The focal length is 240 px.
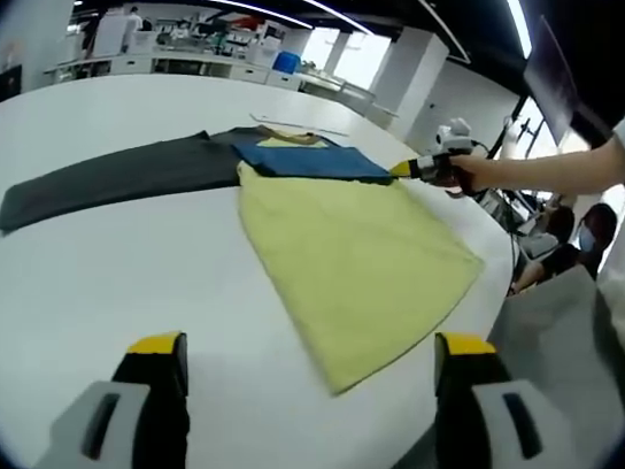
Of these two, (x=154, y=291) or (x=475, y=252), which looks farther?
(x=475, y=252)

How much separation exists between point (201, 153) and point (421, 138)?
17.848 ft

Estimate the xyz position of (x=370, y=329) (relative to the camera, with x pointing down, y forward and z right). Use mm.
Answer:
(79, 187, 48)

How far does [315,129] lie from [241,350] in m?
0.57

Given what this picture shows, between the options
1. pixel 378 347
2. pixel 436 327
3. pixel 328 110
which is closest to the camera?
pixel 378 347

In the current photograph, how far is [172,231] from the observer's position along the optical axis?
188 millimetres

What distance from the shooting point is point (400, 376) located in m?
0.16

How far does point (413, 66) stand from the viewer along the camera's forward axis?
131.37 inches

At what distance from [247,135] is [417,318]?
38.2 centimetres

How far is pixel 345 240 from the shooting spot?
264 mm

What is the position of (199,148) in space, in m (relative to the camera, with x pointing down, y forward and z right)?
(-0.121, 0.301, -0.160)

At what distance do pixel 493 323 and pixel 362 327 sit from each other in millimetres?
232

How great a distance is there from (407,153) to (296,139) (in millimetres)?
559

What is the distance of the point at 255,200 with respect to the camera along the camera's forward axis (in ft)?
0.84

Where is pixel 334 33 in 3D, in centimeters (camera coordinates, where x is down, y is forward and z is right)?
(-565.1, 509.0, 66.1)

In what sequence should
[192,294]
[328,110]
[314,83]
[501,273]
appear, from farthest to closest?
1. [314,83]
2. [328,110]
3. [501,273]
4. [192,294]

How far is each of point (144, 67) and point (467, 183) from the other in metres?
2.39

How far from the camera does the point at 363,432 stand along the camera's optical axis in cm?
11.9

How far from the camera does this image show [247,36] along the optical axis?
473.6 cm

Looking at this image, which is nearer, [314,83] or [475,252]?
[475,252]

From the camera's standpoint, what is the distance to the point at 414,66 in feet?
10.92

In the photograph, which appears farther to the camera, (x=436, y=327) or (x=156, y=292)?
(x=436, y=327)

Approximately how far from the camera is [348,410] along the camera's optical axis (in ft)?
0.42
